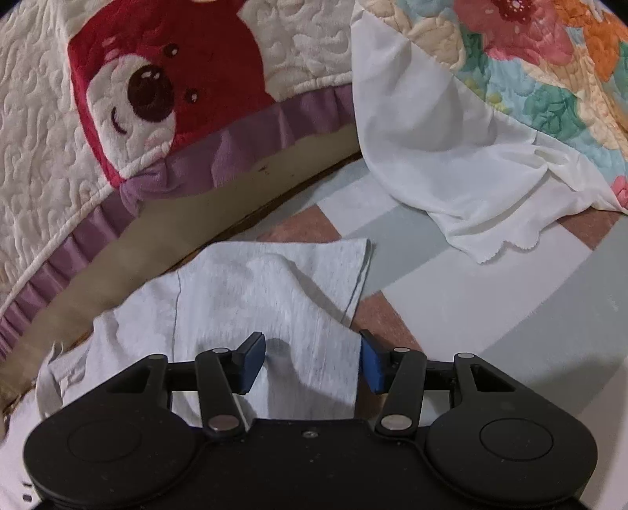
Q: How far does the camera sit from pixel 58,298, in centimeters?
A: ~28.6 centimeters
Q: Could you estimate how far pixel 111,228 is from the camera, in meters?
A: ~0.256 meters
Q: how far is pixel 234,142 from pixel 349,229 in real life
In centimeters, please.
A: ~12.0 centimeters
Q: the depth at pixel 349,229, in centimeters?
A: ~22.7 centimeters
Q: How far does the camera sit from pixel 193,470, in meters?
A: ~0.042 meters
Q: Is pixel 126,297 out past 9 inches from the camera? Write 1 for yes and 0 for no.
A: 1
